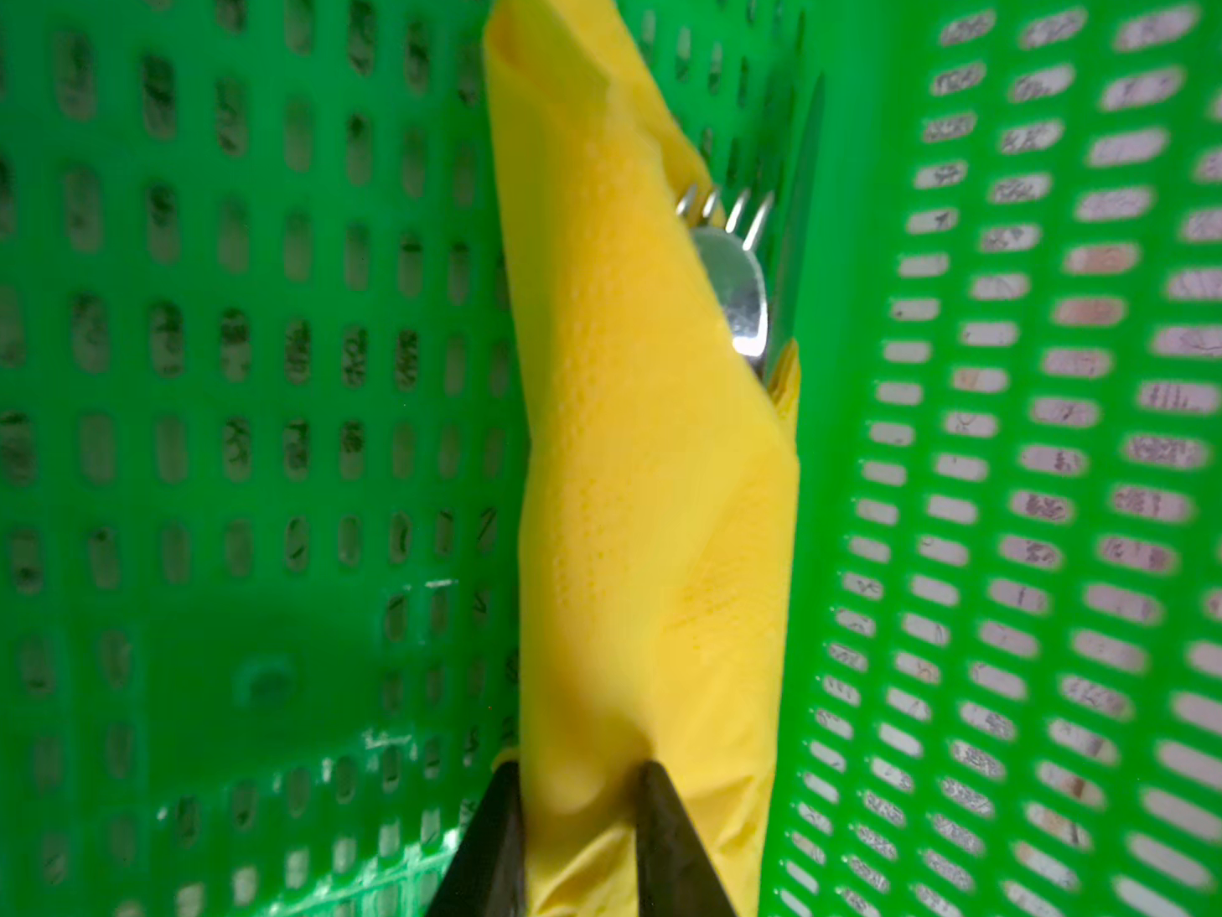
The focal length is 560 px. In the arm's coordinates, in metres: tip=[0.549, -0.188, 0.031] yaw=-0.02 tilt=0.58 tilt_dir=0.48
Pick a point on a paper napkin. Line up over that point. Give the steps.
Paper napkin: at (638, 429)
Spot straight below the gripper: (578, 796)
Error right in the image ~ 0.002 m
Error up in the image ~ 0.059 m
Image right, in the arm's axes = (cos(yaw), sin(yaw)) = (cos(-0.02), sin(-0.02)) = (1.000, -0.020)
Image up, in the arm's axes = (-sin(yaw), cos(yaw)) = (0.020, 1.000)
Move = error right * image right + error up * image up = 0.002 * (1.000, -0.020) + 0.059 * (0.020, 1.000) = (0.003, 0.059) m
Goal = tip + move = (0.549, -0.188) + (0.003, 0.059) = (0.552, -0.129) m
Length of the move = sqrt(0.003**2 + 0.059**2) = 0.059 m
Lined up before moving (within 0.02 m)? 0.059 >= 0.02, so no
